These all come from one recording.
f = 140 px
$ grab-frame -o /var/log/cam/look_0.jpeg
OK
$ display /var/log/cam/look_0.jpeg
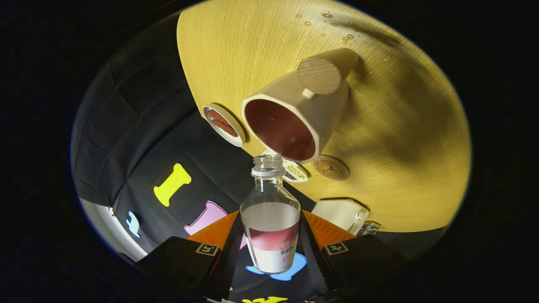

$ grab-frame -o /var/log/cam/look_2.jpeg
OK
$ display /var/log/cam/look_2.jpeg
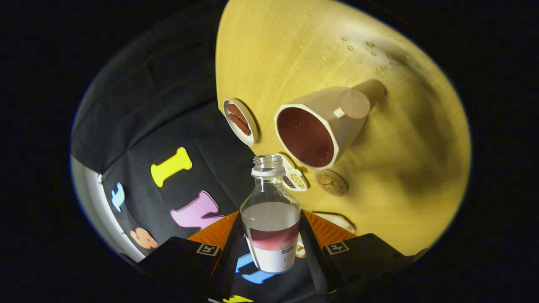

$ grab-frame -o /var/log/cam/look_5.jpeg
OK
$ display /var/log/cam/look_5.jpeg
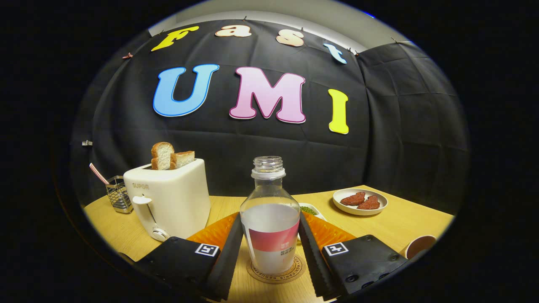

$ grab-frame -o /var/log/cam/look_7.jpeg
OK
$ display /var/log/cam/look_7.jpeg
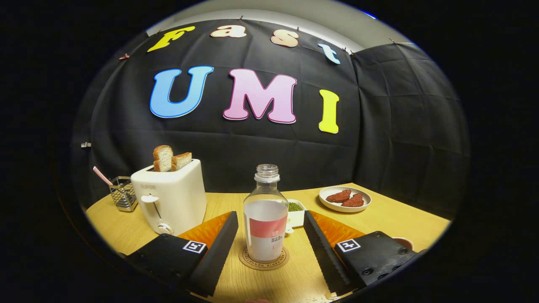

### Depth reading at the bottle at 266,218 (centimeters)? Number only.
13.9

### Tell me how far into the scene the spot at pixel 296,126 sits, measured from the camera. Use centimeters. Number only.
64.8

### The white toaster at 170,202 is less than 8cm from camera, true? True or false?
False

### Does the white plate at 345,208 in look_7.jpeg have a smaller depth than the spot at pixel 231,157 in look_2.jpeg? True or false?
True

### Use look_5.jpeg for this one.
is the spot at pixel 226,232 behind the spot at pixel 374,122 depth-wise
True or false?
False

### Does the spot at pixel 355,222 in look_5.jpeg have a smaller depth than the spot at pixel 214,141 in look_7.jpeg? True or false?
True

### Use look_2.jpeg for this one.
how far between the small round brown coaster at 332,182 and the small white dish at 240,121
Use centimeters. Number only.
39.2

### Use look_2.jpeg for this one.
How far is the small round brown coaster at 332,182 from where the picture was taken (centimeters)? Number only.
31.1

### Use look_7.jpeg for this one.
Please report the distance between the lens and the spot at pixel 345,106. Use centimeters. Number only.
78.7

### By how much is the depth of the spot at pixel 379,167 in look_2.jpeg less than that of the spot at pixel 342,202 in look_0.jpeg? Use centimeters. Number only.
17.0

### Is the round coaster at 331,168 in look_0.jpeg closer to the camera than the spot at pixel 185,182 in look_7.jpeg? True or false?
False

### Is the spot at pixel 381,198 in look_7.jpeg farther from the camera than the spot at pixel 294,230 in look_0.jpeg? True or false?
True

